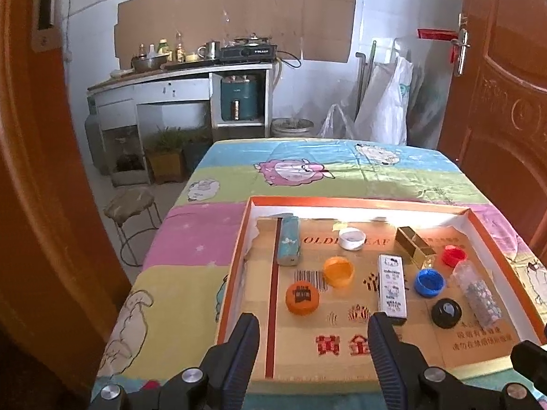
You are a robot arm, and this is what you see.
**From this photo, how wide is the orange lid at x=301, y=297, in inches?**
1.2

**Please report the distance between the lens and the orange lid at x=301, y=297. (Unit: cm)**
24.7

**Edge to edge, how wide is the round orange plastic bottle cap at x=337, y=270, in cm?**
3.0

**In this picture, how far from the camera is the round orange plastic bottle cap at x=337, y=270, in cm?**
27.8

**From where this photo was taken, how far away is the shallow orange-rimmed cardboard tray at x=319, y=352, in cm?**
22.4

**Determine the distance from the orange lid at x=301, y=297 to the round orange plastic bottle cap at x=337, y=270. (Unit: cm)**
5.1

